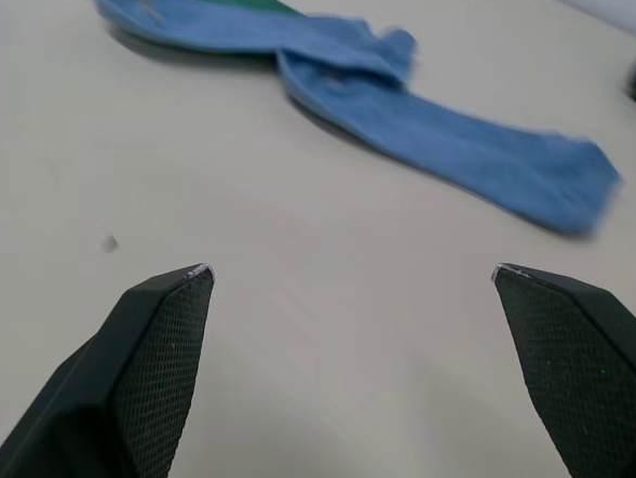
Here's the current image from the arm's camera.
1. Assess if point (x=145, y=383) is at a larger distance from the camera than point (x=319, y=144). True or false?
False.
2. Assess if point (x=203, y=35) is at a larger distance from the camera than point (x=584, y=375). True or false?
True.
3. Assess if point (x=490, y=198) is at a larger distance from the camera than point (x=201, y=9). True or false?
False.
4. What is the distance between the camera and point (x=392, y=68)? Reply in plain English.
From the viewpoint of this photo, point (x=392, y=68) is 11.0 inches away.
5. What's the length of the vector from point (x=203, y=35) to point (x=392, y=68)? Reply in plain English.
The distance of point (x=203, y=35) from point (x=392, y=68) is about 4.9 inches.
